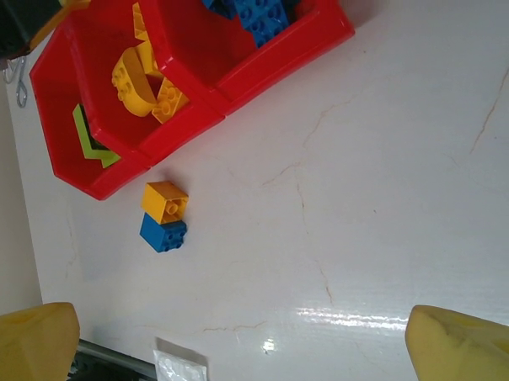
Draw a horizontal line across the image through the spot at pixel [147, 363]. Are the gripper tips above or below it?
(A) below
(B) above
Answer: (B) above
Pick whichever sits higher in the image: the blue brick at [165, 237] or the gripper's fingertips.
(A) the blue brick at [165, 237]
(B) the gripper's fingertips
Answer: (A) the blue brick at [165, 237]
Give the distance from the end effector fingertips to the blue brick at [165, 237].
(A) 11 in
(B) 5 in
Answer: (A) 11 in
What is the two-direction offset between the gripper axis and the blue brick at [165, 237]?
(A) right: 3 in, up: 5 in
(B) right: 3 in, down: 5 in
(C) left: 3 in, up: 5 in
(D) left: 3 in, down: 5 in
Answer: (D) left: 3 in, down: 5 in
